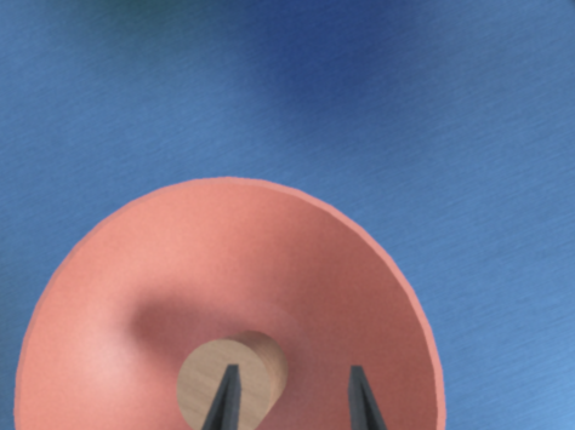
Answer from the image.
depth at the bowl at (192, 296):
10.2 in
camera-to-cylinder at (256, 378) distance:
7.7 in
distance camera to point (493, 160):
10.0 in
camera range gap point (352, 213) over point (262, 379):
2.5 in
distant one of point (473, 127), point (23, 129):
point (23, 129)
point-to-point distance the cylinder at (256, 378)–point (23, 129):
9.5 in
estimated depth of point (459, 61):
10.5 in
depth at point (154, 76):
11.7 in
